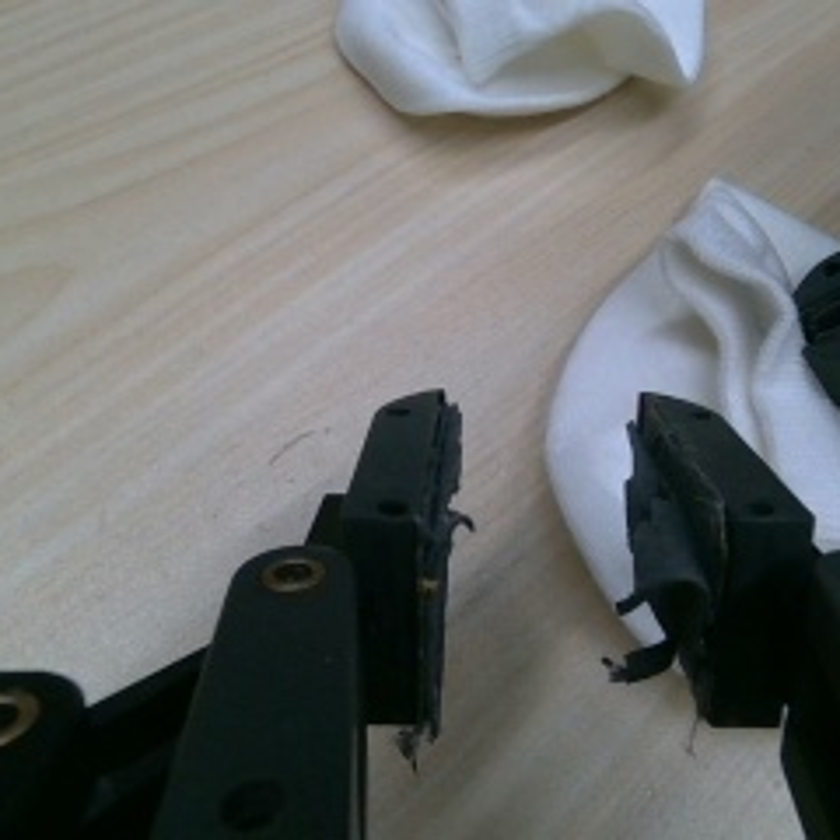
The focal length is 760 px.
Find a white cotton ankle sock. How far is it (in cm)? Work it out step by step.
Position in the image: (456, 57)
Edge pixels: (348, 57), (701, 57)
Size in the image = 701 - 348 = 353 px
True size ≈ 8.7 cm
Depth = focal length × true size / size in the image = 760 × 8.7 / 353 = 18.7 cm
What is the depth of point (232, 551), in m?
0.123
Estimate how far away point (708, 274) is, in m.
0.136
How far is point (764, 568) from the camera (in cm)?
7.2
